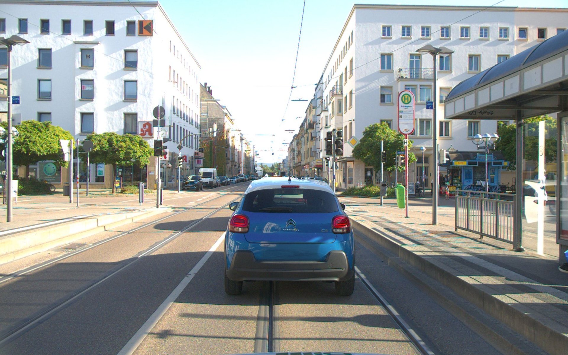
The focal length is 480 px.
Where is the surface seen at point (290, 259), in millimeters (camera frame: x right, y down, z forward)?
(25, 966, 5702)

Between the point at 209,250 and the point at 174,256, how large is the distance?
84cm

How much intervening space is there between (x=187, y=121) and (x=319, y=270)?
60998 mm

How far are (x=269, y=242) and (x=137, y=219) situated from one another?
1150 centimetres

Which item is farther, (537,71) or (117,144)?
(117,144)

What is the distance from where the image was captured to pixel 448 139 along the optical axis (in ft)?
160

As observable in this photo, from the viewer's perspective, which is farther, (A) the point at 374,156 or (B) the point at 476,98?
(A) the point at 374,156

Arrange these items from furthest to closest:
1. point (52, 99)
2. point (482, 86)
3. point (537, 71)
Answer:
point (52, 99)
point (482, 86)
point (537, 71)

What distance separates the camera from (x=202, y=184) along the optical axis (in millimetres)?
54129

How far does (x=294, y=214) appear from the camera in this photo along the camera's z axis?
582 centimetres

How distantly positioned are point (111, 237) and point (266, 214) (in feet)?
24.1

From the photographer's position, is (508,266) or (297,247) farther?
(508,266)

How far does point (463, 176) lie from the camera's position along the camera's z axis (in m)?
38.8

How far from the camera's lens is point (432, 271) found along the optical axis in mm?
6809

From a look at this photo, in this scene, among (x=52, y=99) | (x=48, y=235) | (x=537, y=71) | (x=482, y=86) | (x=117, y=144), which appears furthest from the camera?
(x=52, y=99)

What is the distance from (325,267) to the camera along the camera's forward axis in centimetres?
583

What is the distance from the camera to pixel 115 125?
4766 cm

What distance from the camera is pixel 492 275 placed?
5772 millimetres

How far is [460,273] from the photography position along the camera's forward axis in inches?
233

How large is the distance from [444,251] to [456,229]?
4.30 meters

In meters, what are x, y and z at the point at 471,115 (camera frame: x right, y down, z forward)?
(3.22, -0.98, 8.39)

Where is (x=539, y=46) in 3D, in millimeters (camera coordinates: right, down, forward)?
(3098, -1510, 5894)

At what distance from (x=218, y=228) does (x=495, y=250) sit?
26.1 feet
